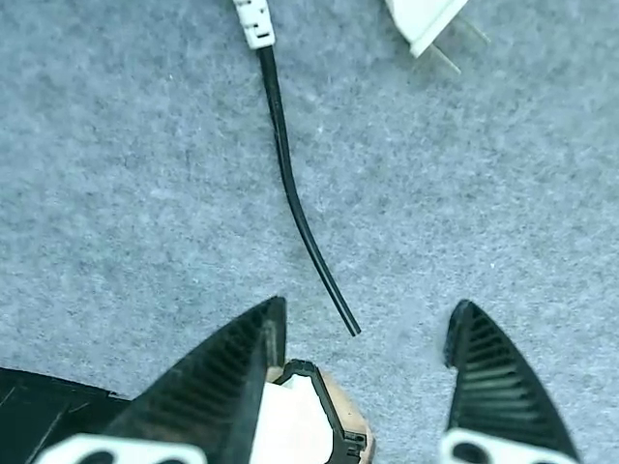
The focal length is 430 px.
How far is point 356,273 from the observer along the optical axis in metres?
0.204

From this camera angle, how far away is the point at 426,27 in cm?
14.3

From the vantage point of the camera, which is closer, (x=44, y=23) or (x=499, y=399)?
(x=499, y=399)

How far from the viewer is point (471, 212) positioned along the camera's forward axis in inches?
7.35

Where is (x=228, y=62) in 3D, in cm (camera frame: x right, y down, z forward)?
(-3.4, -6.2, 16.0)

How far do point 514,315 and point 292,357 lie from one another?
113mm

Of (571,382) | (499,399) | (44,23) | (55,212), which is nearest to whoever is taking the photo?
(499,399)

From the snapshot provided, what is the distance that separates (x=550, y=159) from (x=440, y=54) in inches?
2.45

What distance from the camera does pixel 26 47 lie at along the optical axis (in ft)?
0.526

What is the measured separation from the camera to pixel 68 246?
0.202m

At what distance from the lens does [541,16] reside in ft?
0.491

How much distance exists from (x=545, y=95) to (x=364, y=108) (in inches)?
2.64

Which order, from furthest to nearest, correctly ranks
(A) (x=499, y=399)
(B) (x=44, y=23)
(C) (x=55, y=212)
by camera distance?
(C) (x=55, y=212), (B) (x=44, y=23), (A) (x=499, y=399)

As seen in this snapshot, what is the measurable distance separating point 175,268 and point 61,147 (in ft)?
0.227

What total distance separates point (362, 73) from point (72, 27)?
10.6cm

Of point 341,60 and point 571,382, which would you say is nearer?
point 341,60

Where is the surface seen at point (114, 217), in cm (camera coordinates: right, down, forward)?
(-9.1, -0.6, 19.4)

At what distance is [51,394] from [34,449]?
0.102ft

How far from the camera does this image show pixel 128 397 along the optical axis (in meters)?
0.249

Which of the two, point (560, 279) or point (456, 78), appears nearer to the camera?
point (456, 78)

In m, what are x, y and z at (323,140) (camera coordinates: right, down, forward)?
(0.001, -0.037, 0.173)

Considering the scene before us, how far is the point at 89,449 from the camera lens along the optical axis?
0.072 metres

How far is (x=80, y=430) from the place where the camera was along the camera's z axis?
0.246 meters
